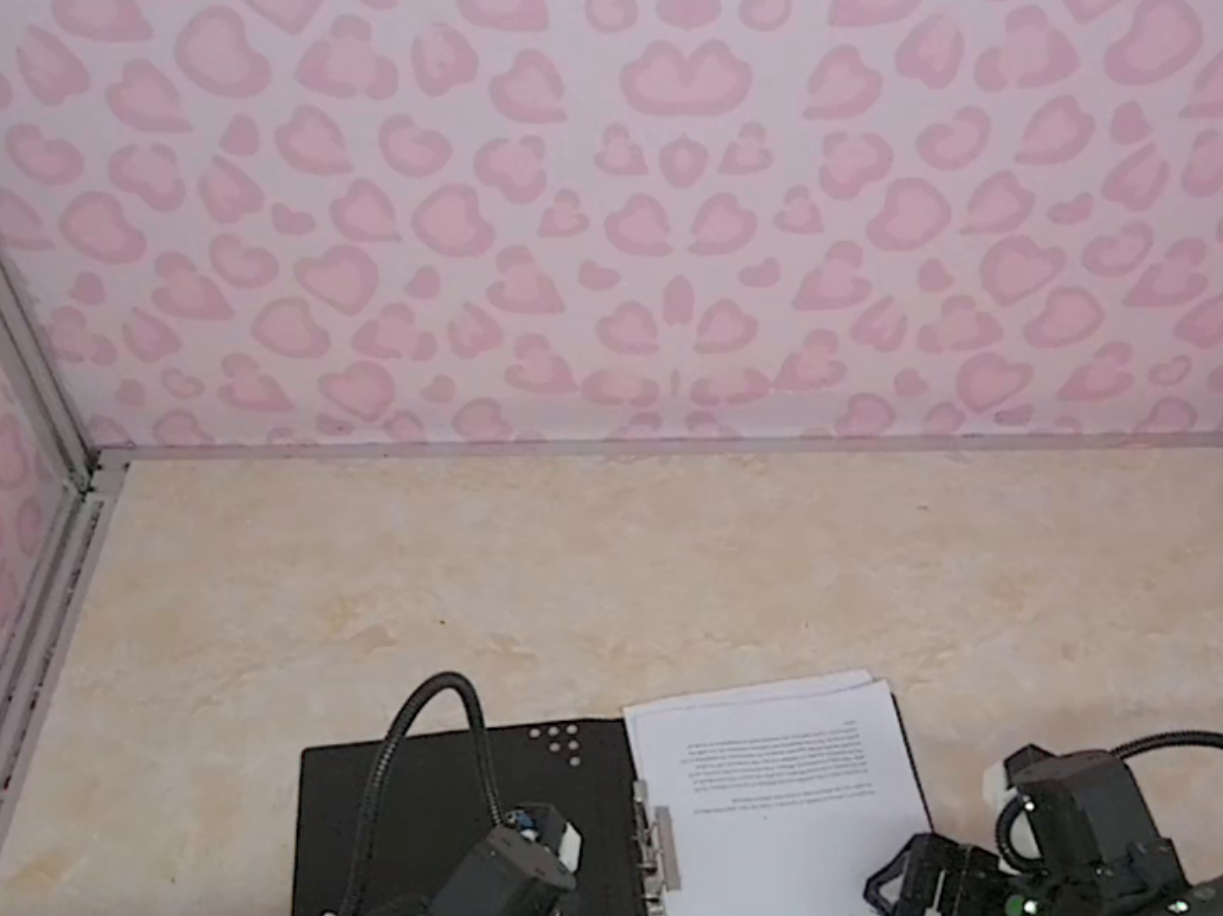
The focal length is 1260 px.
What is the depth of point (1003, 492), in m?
1.21
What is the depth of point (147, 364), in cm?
119.1
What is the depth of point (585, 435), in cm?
126.8
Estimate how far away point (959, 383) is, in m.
1.22
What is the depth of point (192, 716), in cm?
105.2
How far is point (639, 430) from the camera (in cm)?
126.0
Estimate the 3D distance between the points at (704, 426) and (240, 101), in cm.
52.3
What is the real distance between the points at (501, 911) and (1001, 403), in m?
0.79
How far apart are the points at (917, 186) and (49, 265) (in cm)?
75.2
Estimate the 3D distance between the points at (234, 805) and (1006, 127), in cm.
82.0
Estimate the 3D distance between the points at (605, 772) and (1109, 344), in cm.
62.5
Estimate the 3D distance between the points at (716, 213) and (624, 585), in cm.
33.4
